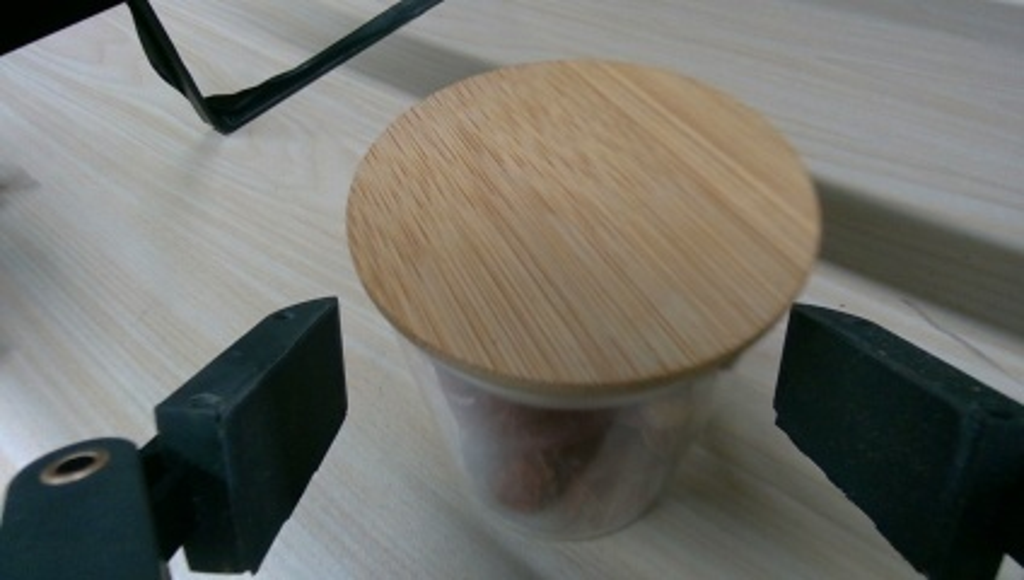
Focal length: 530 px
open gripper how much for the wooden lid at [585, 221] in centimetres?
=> 6.4
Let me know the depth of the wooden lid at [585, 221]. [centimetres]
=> 7.2
